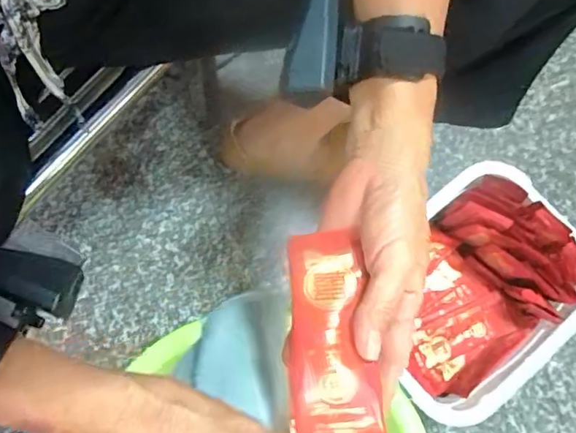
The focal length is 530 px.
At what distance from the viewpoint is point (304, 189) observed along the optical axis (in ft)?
2.27

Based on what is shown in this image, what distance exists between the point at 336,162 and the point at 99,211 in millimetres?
306

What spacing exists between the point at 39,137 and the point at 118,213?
9.16 inches

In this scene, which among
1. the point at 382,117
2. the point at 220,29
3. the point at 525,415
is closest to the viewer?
the point at 382,117

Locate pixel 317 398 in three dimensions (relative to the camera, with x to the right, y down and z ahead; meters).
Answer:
(0.016, 0.099, 0.285)

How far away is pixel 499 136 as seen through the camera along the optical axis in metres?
0.72

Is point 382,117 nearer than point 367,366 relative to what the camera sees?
No

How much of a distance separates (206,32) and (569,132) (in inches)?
19.33

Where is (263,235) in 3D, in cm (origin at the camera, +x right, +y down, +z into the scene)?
(-3.1, 2.4, 65.1)

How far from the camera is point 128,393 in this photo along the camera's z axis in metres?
0.25

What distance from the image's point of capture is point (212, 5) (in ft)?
1.75

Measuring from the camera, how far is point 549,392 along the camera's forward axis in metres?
0.64

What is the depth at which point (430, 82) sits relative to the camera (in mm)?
330

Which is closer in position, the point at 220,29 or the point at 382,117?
the point at 382,117

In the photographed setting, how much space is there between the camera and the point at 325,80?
0.33 m

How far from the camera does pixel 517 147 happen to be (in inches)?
28.29

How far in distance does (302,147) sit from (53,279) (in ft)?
1.27

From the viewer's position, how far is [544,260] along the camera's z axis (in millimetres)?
548

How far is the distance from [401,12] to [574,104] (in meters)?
0.52

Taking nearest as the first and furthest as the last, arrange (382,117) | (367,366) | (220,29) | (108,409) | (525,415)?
(108,409) < (367,366) < (382,117) < (220,29) < (525,415)

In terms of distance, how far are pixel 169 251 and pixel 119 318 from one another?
0.10 meters

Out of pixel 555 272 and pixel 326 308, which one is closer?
pixel 326 308

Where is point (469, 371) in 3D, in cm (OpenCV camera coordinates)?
(19.4, 16.6, 57.4)
